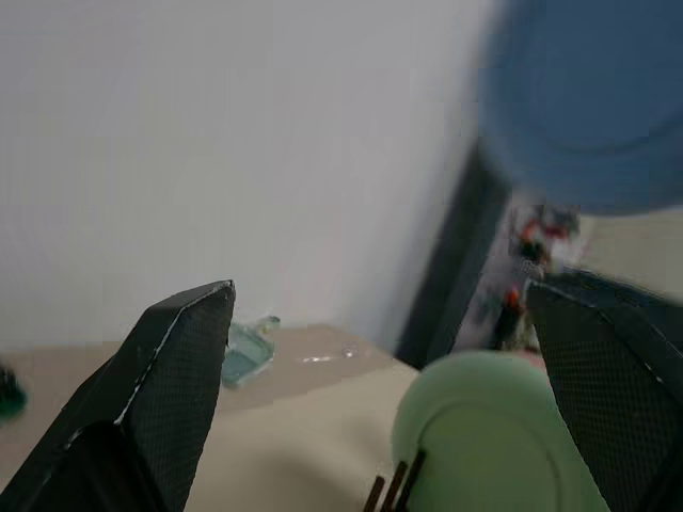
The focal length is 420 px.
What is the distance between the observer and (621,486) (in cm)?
6.9

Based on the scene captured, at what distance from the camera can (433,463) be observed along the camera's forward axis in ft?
1.242

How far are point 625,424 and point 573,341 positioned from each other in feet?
0.058

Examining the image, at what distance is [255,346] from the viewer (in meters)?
0.660

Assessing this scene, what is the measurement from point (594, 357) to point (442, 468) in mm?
345

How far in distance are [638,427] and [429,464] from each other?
0.356 m

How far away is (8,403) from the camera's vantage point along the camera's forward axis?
1.211 feet

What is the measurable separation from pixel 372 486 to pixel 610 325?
41.5 cm

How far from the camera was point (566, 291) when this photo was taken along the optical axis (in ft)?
0.284

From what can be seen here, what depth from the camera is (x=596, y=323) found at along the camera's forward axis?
75 millimetres

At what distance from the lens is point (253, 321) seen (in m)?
0.727

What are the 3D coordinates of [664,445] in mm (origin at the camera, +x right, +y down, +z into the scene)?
(46, 27, 60)

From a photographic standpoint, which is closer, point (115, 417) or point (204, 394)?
point (115, 417)

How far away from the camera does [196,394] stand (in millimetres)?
78

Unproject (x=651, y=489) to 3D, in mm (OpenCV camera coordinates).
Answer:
(46, 34, 63)

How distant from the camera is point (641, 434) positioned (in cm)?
6.4

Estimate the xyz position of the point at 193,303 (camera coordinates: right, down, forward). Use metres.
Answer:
(-0.028, 0.008, 0.079)

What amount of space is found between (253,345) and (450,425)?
0.373 m

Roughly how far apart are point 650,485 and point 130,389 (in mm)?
78
